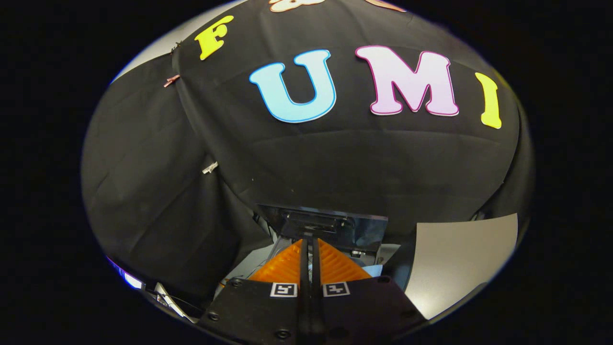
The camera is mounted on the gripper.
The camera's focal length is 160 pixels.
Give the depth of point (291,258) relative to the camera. 10.4 cm.
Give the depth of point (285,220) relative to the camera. 43.5 cm.
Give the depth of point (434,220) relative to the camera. 71.8 cm.
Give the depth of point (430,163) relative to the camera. 51.1 cm.
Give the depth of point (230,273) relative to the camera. 103.7 cm.
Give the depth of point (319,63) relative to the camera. 39.3 cm.
